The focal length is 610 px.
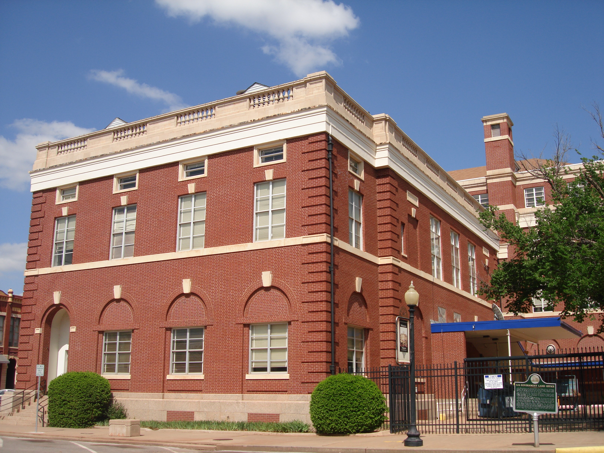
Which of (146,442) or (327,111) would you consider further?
(327,111)

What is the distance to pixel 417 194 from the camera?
29.6 m

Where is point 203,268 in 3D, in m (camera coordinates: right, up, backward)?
(-3.80, -1.63, -23.50)

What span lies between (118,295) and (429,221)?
15.6 meters

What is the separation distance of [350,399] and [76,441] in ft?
28.1

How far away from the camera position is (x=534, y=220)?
165 ft

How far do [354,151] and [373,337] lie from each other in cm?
741

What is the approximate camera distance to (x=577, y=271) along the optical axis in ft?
64.5

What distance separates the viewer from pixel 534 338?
108ft

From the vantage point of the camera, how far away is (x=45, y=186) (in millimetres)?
29188

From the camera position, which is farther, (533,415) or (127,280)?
(127,280)

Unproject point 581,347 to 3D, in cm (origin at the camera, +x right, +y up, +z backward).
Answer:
(2027, -877, -4416)

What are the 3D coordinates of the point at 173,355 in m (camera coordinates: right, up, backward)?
(-5.02, -5.00, -23.69)

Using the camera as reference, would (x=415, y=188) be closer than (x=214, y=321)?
No

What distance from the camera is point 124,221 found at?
86.9ft

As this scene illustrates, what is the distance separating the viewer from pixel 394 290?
81.0 feet

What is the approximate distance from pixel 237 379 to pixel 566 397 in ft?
44.4

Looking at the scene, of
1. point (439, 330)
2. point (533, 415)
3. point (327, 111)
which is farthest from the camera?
point (439, 330)

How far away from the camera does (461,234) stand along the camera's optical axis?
3612 centimetres

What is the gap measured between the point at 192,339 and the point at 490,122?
135 feet

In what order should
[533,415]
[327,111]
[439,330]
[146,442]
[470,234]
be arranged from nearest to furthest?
[533,415] → [146,442] → [327,111] → [439,330] → [470,234]

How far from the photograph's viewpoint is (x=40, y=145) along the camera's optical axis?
1176 inches

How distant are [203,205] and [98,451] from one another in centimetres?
1131
